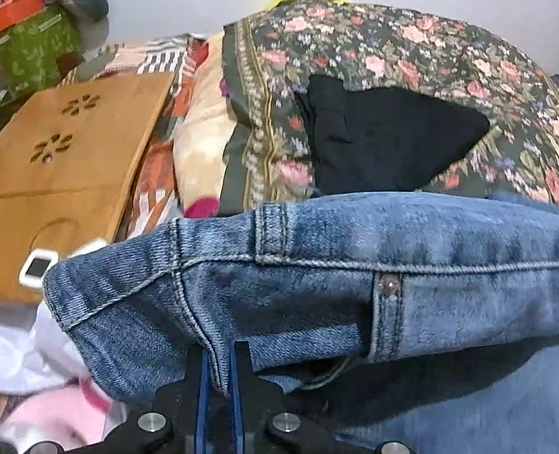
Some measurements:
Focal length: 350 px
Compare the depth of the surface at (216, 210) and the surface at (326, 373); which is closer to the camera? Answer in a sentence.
Measured from the camera, the closer of the surface at (216, 210) and the surface at (326, 373) is the surface at (326, 373).
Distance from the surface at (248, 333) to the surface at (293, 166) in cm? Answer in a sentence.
The straight-line distance between the surface at (293, 166) and the surface at (248, 333) is 34.4 centimetres.
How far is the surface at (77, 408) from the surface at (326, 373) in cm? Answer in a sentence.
Between the surface at (77, 408) and the surface at (326, 373), the distance is 29.3 centimetres.
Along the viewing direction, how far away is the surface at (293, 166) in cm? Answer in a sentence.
The z-distance from the camera to the surface at (293, 166) is 43.6 centimetres.
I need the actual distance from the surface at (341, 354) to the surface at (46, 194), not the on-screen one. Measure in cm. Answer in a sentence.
The direct distance between the surface at (341, 354) and the surface at (46, 194) works out to 43.8 centimetres.
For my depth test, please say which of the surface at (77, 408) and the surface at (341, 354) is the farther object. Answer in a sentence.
Of the surface at (77, 408) and the surface at (341, 354), the one farther from the camera is the surface at (77, 408).
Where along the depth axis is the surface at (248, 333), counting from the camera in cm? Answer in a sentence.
From the viewpoint of this photo, the surface at (248, 333) is 11.1 centimetres away.
